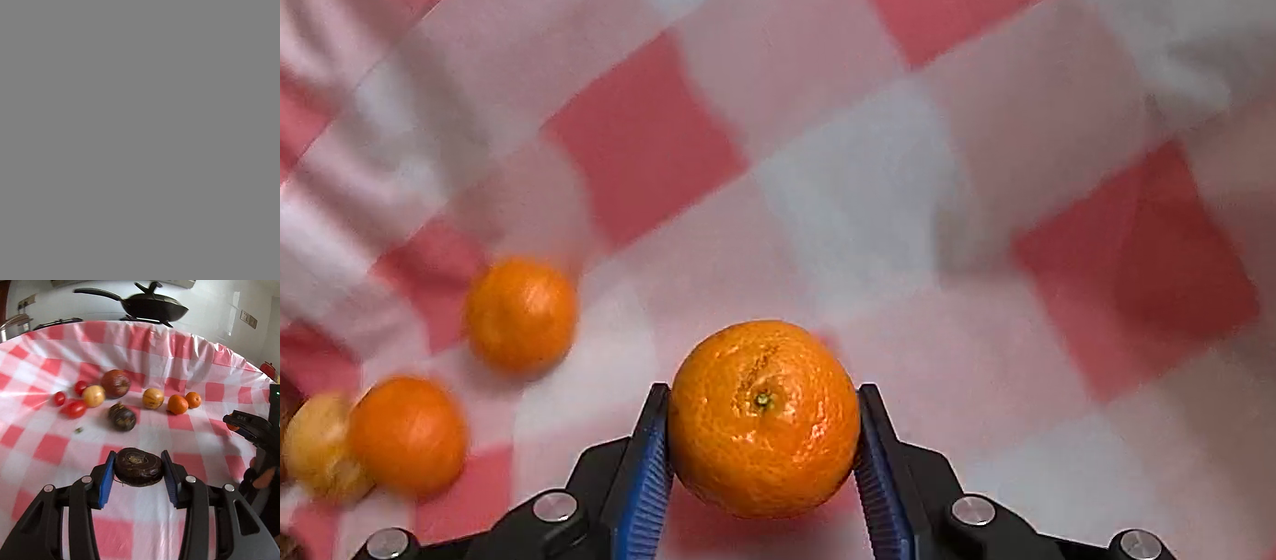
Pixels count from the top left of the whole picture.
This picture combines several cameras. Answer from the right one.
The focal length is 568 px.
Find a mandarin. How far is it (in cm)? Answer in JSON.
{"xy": [765, 418], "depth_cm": 9.3}
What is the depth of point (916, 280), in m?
0.16
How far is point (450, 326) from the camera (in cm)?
21.7
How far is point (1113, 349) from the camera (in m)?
0.12
